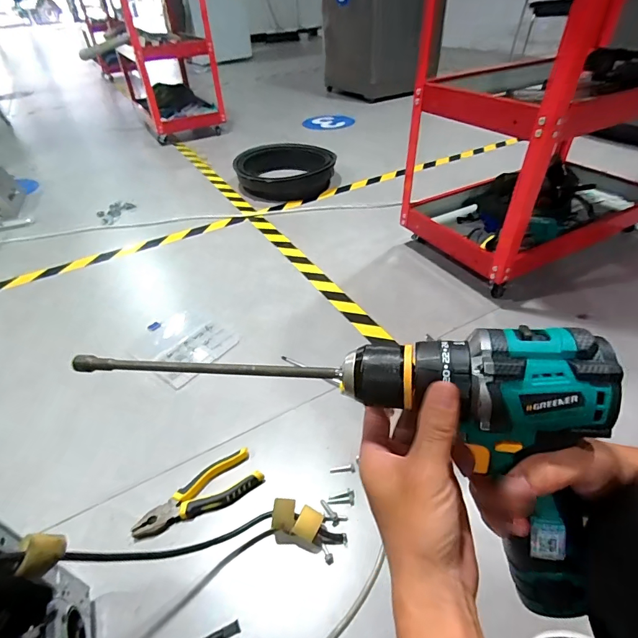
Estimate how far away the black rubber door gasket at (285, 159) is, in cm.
152.8
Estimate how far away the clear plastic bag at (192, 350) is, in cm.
87.7
